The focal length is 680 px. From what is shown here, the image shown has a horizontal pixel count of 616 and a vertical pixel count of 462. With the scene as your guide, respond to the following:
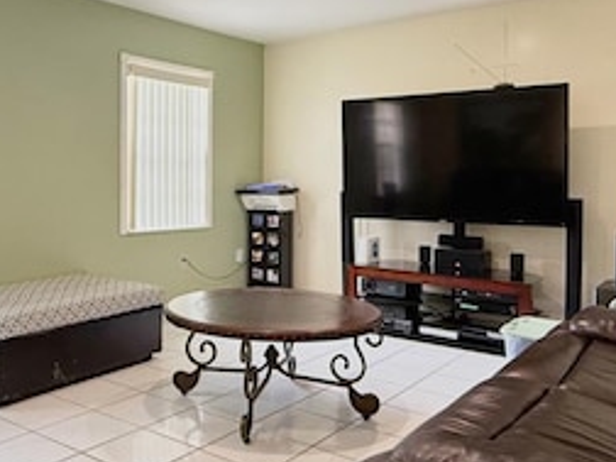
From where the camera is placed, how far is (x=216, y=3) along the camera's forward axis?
185 inches

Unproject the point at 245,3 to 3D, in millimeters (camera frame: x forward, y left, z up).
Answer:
(4733, 459, 1581)

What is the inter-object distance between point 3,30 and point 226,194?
2373 mm

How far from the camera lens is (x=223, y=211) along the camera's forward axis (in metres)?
5.78

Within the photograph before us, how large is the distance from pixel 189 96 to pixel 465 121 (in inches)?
83.6

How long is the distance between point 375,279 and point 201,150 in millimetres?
1745

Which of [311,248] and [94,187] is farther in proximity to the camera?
[311,248]

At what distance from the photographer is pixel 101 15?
4.52 metres

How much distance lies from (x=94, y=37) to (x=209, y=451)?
2967 millimetres

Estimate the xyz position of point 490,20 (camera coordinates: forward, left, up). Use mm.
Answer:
(4970, -1237, 1468)

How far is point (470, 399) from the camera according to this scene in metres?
2.08

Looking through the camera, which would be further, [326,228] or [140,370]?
[326,228]

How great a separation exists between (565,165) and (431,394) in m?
1.75

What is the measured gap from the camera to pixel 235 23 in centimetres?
530

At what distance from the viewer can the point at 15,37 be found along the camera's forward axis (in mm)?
3951

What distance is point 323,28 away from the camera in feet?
18.2

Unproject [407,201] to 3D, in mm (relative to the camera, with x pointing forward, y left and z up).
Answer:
(5017, -680, 208)

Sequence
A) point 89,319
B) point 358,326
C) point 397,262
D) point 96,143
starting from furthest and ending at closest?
point 397,262, point 96,143, point 89,319, point 358,326

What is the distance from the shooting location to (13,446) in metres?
2.76

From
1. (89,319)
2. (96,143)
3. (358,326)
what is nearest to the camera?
(358,326)

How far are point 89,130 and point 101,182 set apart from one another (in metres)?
0.36

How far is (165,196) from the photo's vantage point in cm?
520

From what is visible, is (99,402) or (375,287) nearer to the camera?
(99,402)
